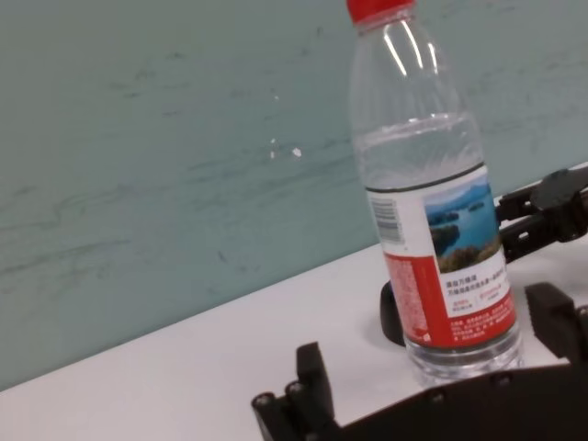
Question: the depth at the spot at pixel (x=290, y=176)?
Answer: Approximately 56.8 cm.

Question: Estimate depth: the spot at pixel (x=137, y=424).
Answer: Close to 38.0 cm.

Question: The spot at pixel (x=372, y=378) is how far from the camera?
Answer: The spot at pixel (x=372, y=378) sits about 35.5 cm away.

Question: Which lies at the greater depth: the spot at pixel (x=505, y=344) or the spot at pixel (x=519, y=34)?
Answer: That's the spot at pixel (x=519, y=34).

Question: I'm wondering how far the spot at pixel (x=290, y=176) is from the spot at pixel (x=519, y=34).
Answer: Straight line: 31.9 cm.

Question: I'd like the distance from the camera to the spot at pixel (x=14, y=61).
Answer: The spot at pixel (x=14, y=61) sits about 46.5 cm away.

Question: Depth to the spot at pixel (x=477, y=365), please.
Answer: Close to 28.9 cm.

